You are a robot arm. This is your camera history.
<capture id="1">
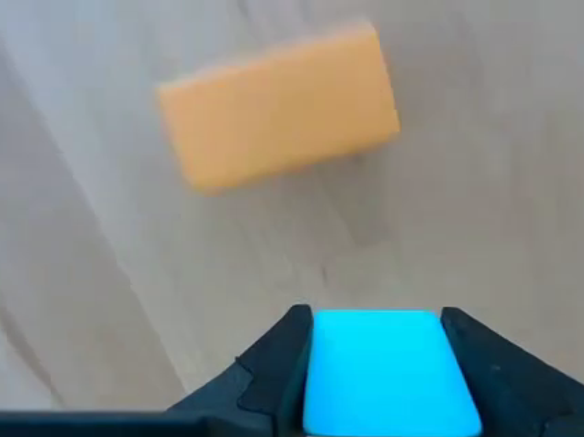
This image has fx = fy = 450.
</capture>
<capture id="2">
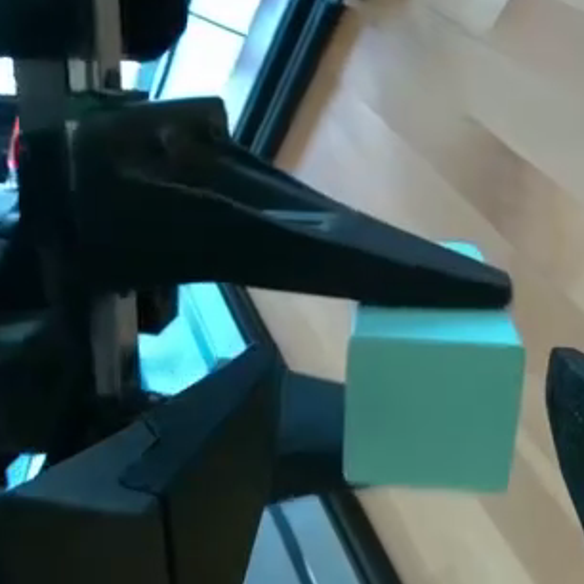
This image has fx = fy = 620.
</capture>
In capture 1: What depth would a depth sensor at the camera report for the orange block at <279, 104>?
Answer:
roughly 12.0 cm
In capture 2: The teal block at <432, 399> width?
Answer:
roughly 2.9 cm
